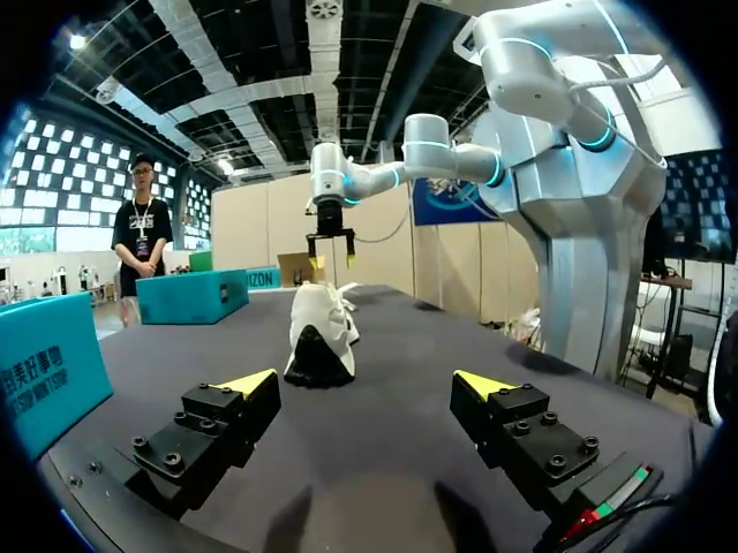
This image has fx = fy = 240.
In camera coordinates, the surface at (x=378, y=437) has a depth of 0.18 meters.
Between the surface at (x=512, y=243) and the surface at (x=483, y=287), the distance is 0.64 meters.
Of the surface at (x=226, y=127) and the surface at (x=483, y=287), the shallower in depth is the surface at (x=483, y=287).
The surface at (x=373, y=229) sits 2.43 meters from the camera.
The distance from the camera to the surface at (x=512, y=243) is 2.46 meters.
